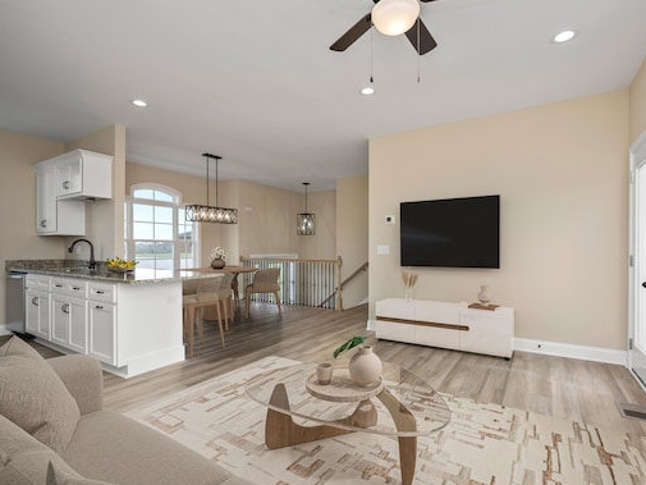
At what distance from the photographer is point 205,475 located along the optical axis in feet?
3.83

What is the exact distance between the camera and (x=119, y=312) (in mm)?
3264

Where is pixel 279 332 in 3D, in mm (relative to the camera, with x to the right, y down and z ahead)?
(-612, 1304, 4949)

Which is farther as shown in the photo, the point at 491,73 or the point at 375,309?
the point at 375,309

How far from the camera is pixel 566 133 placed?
3608 mm

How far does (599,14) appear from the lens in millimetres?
2303

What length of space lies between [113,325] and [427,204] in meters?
3.73

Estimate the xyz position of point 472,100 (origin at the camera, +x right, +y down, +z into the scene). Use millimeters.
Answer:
(1639, -1539, 3668)

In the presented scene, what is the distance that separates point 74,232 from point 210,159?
95.5 inches

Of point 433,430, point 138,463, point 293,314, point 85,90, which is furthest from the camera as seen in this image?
point 293,314

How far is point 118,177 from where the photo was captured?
15.1 ft

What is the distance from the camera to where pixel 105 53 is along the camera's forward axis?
9.88 ft

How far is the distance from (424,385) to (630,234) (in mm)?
2928

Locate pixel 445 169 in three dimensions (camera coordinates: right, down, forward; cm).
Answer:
(160, -94, 436)

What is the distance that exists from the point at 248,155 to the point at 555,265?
4.93 meters

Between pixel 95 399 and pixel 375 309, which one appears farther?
pixel 375 309

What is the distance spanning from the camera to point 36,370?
1359 mm

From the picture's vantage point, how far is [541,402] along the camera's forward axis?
2526 millimetres

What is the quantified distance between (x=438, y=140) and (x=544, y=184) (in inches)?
55.0

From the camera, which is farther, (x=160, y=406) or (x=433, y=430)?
(x=160, y=406)

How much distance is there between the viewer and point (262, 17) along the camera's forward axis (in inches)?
98.4

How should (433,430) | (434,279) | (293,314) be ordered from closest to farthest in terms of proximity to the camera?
1. (433,430)
2. (434,279)
3. (293,314)

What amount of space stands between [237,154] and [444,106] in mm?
3611
